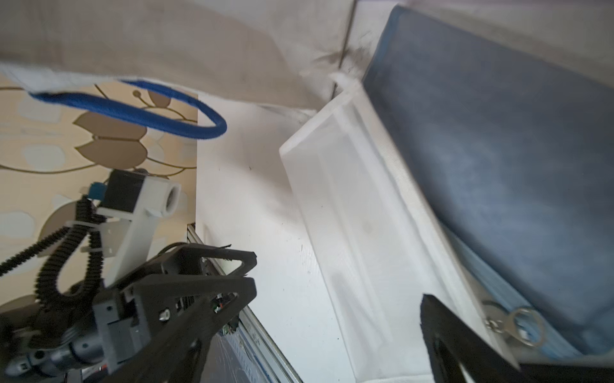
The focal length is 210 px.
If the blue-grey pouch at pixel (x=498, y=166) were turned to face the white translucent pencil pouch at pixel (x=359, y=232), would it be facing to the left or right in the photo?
Left.

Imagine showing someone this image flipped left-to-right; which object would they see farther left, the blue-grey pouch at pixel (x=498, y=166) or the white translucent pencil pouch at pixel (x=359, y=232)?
The blue-grey pouch.

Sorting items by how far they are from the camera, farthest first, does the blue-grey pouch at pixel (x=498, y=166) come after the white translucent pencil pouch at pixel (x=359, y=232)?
Yes.

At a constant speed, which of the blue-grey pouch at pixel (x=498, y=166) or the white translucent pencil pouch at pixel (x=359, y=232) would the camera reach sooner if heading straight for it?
The blue-grey pouch.

